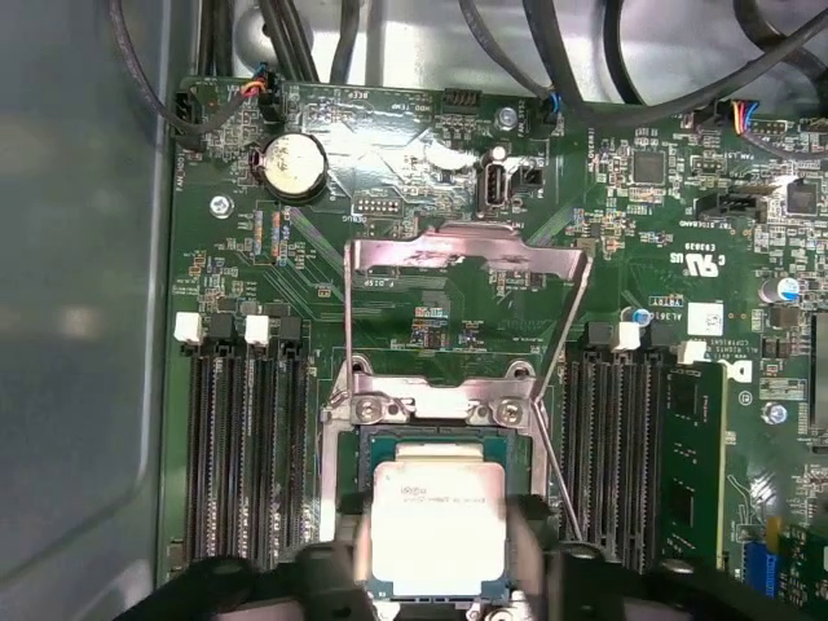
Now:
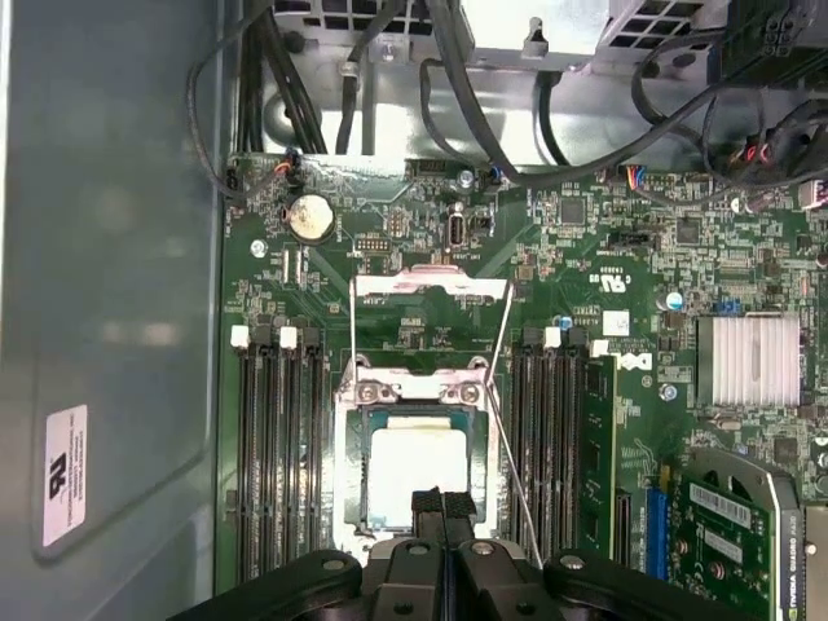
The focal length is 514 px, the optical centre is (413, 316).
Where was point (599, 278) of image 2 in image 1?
[684, 258]
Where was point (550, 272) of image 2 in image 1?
[618, 248]
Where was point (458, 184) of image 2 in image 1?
[496, 126]
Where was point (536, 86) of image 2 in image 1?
[598, 3]
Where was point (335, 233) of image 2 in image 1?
[327, 188]
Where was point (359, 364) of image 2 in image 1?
[356, 368]
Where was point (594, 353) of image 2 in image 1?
[685, 359]
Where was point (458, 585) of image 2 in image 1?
out of view
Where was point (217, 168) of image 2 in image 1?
[163, 91]
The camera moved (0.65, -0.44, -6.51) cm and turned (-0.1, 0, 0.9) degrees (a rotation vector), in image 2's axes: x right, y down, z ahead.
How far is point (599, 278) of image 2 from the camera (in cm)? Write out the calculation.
In image 1: (684, 258)
Lens distortion: small
Corrected for the turn = (684, 258) rotated by (0.1, 0, -0.9) degrees = (683, 253)
Shift in x = 683 - 599 = 84 px
Pixels from centre = 683 - 413 = 270 px
Depth = (focal length * move right - pixels from centre * move ahead) / shift = (514 * 0.65 - 270 * (-6.51)) / 84 = (334.1 - (-1757.7)) / 84 = 2091.8 / 84 = 24.9 cm
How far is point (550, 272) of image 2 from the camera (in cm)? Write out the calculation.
In image 1: (618, 248)
Lens distortion: small
Corrected for the turn = (618, 248) rotated by (0.1, 0, -0.9) degrees = (617, 244)
Shift in x = 617 - 550 = 67 px
Pixels from centre = 617 - 413 = 204 px
Depth = (focal length * move right - pixels from centre * move ahead) / shift = (514 * 0.65 - 204 * (-6.51)) / 67 = (334.1 - (-1328.04)) / 67 = 1662.14 / 67 = 24.8 cm
